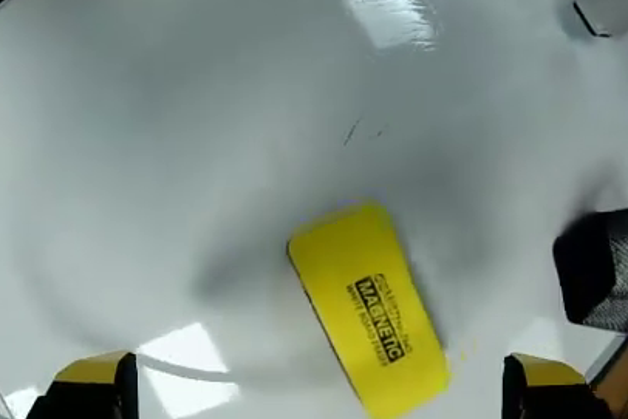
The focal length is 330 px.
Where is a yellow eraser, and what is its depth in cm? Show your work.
Location: (348, 258)
Edge pixels: (326, 333), (416, 292)
Size in the image = √((416 − 326)² + (333 − 292)²) = 99 px
Physical size ≈ 4.7 cm
Depth = focal length × physical size ÷ size in the image = 330 × 4.7 ÷ 99 = 15.7 cm
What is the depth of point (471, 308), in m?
0.18
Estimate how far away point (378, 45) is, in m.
0.19
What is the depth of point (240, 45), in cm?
17.8
